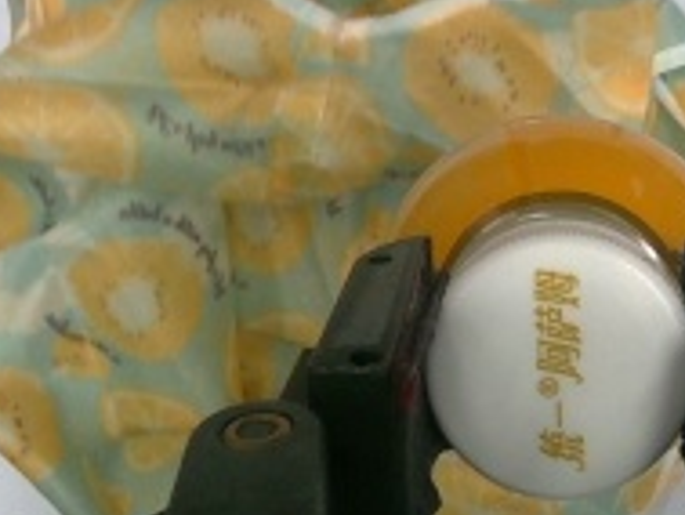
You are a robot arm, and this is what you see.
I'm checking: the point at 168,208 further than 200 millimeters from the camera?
Yes.
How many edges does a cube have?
Twelve edges
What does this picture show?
It shows a close-up, top-down view of a capped drink bottle beside a black gripper, over a fruit-patterned sheet of material.
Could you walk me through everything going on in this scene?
A bottle with a white cap and an orange-brown body is seen from above, next to a dark gripper part. Behind it lies a crinkled, pale green material covered in yellow-orange fruit slices and dark lettering.
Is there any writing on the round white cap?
Yes, the cap has gold-coloured characters printed on it.
